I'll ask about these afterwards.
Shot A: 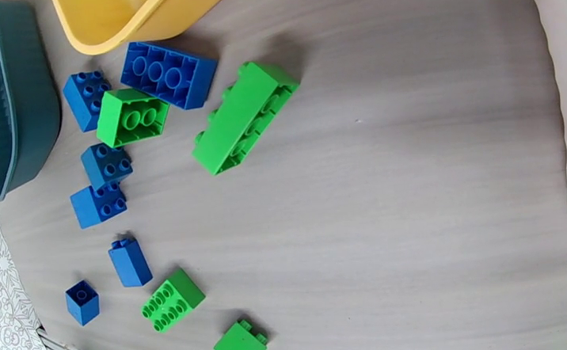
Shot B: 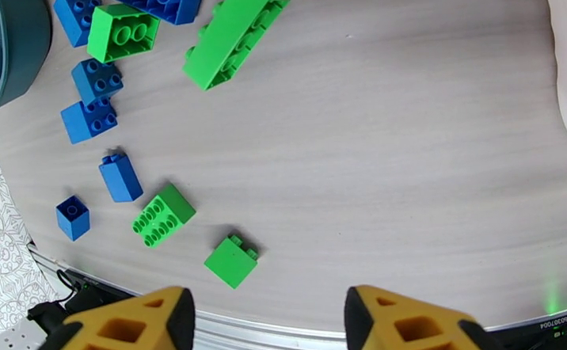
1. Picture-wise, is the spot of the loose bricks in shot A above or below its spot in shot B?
Below.
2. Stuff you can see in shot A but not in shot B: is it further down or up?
Up.
